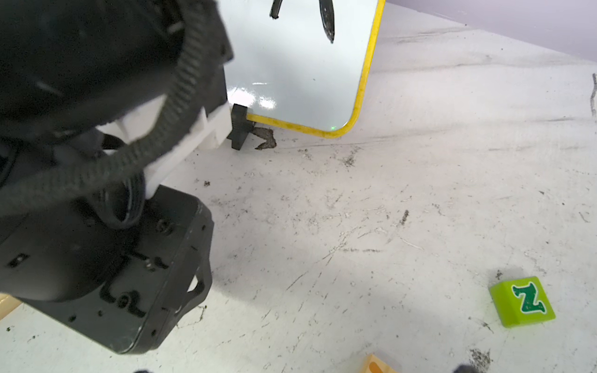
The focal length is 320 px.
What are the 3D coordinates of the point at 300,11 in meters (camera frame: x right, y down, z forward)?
(0.002, -0.141, 0.283)

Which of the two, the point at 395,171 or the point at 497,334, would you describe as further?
the point at 395,171

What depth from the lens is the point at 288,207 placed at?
11.18 inches

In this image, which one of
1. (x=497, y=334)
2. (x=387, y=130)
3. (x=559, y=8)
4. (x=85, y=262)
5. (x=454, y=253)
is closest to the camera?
(x=85, y=262)

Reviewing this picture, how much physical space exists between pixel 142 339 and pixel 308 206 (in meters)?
0.18

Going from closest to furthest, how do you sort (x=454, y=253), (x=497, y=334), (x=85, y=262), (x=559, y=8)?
(x=85, y=262), (x=497, y=334), (x=454, y=253), (x=559, y=8)

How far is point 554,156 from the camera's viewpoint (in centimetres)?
31.8

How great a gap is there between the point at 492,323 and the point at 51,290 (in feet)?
0.90

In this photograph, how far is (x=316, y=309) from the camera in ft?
0.78

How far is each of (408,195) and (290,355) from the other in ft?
0.55

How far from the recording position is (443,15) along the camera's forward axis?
0.45m

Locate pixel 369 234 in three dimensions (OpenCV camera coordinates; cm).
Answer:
(6.1, 3.9, 27.2)

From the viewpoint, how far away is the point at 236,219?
277mm

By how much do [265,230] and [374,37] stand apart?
0.582ft

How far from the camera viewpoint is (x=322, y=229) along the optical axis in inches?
10.76

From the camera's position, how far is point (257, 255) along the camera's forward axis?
0.26 m

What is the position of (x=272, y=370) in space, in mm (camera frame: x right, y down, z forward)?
(-19, 122, 216)

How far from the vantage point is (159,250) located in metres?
0.14

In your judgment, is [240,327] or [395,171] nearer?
[240,327]

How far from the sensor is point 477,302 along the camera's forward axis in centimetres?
24.3

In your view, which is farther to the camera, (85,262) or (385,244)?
(385,244)

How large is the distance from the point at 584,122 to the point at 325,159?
284 mm
